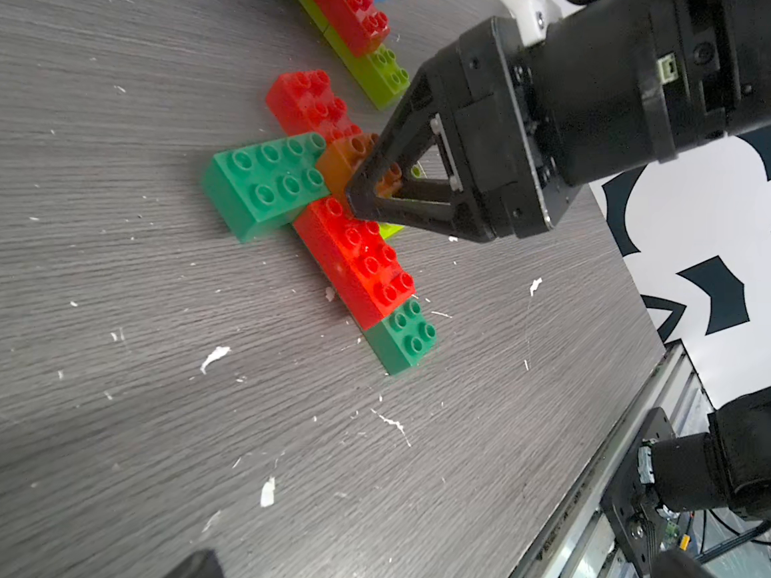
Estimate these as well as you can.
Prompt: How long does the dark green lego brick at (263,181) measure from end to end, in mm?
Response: It comes to about 54 millimetres.

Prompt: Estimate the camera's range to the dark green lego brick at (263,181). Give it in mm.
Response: That's 213 millimetres.

